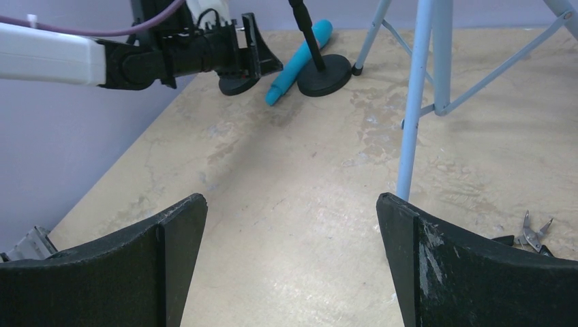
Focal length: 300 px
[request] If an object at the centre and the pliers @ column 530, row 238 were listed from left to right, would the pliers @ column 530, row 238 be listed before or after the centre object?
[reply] after
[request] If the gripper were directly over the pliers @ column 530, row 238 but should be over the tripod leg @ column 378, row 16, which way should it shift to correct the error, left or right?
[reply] left
